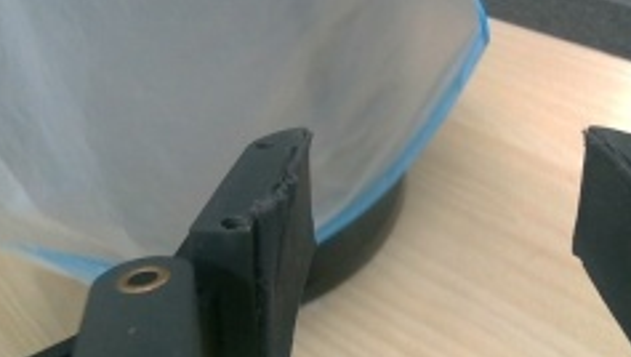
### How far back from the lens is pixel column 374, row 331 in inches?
roughly 11.8 inches

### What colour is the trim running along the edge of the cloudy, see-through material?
The trim is bright blue.

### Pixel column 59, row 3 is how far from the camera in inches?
roughly 5.7 inches

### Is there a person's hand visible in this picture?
No, there isn't.

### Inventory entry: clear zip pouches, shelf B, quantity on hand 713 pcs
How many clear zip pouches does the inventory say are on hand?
713 pcs

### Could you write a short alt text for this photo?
Dark gripper jaws stand open above a pale wooden surface, beside a translucent sheet-like item with a coloured edge.

